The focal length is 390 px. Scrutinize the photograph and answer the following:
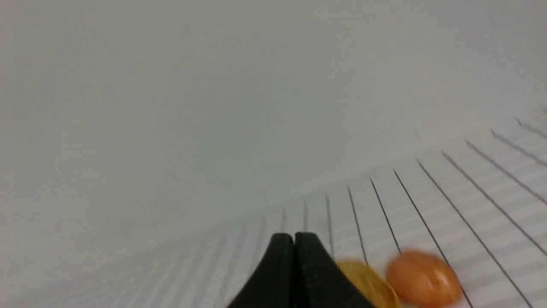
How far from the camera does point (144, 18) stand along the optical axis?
517 mm

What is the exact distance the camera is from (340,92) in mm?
561

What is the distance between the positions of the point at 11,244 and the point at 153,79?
1.293 ft

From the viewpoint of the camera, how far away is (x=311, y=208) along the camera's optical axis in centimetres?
58.6

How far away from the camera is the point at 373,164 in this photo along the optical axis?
0.608m

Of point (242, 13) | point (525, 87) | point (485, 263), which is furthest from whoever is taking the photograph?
point (525, 87)

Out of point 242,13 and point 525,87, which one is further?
point 525,87

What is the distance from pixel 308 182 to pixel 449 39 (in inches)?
11.28

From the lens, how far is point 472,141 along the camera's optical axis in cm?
56.9

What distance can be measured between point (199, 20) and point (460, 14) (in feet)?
1.144

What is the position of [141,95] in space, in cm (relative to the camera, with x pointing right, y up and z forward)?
(-20.2, 9.5, 55.8)

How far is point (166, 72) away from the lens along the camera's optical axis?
0.545 m

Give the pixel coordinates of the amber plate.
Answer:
(367, 278)

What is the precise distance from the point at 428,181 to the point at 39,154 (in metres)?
0.572

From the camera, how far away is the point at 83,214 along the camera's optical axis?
0.638 metres

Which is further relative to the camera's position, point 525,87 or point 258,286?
point 525,87

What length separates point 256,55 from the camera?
21.18 inches

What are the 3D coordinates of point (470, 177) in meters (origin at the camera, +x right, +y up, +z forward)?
(0.240, -0.021, 0.496)
